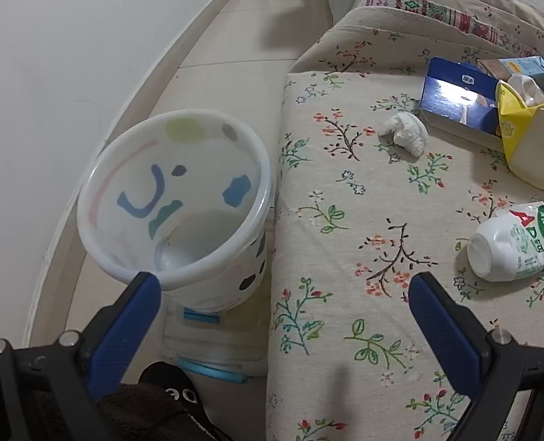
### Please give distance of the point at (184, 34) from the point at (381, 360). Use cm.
119.4 cm.

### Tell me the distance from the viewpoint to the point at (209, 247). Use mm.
412 mm.

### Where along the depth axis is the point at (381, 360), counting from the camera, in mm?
145 mm.

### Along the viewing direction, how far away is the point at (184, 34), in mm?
939 mm.

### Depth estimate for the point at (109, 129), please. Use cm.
63.8 cm.

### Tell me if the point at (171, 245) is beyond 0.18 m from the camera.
Yep.

